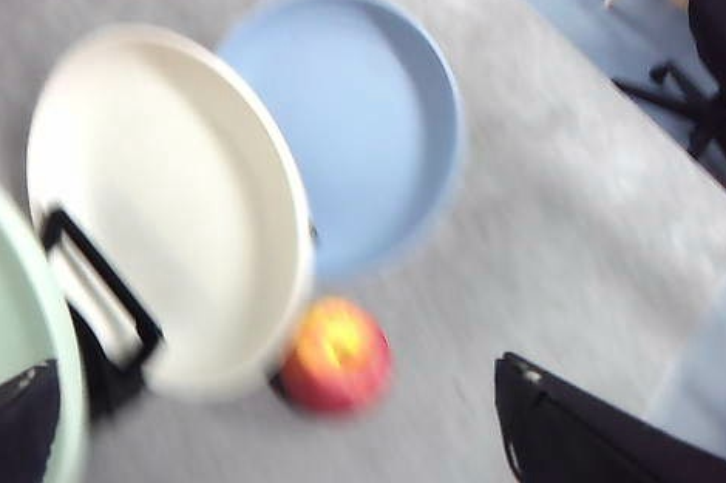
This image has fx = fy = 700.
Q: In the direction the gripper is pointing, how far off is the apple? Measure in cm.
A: 27.3 centimetres
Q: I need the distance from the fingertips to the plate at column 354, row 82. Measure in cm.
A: 39.0 centimetres
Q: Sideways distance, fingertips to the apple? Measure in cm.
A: Right 3.7 centimetres
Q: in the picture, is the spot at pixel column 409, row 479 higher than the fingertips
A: No
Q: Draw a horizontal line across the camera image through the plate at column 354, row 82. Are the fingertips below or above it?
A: Below
